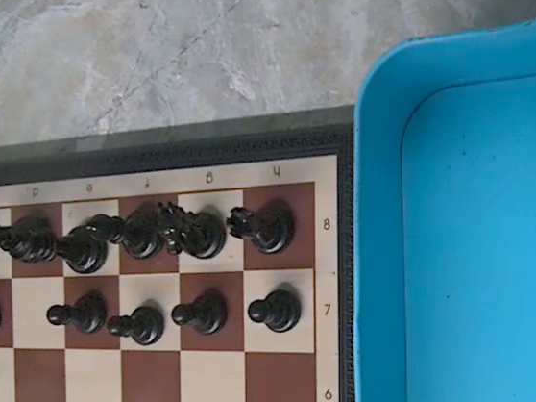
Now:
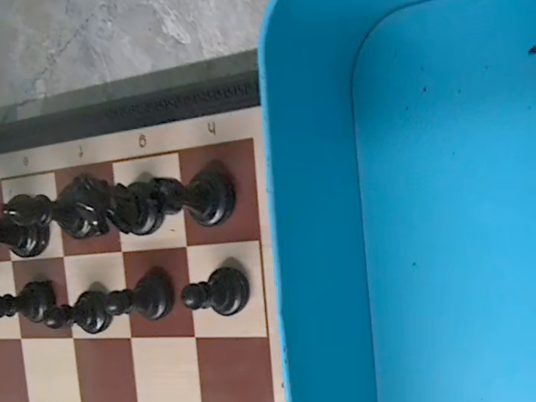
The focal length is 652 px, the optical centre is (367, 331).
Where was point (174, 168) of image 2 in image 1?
[239, 202]
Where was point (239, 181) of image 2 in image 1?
[299, 216]
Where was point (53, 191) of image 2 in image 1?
[120, 215]
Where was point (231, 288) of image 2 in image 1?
[286, 308]
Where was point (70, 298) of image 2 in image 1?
[124, 312]
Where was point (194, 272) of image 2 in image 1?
[249, 293]
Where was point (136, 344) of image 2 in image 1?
[185, 357]
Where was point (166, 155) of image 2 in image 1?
[231, 191]
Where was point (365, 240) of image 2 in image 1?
[405, 275]
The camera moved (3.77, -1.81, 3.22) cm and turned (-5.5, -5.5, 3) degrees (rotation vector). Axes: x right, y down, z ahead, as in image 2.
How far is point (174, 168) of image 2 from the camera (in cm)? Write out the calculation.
In image 1: (239, 202)
Lens distortion: small, but non-square pixels can throw off triangulation
Estimated depth ≈ 23.1 cm
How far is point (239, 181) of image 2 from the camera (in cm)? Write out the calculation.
In image 1: (299, 216)
Lens distortion: small, but non-square pixels can throw off triangulation
Estimated depth ≈ 22.0 cm
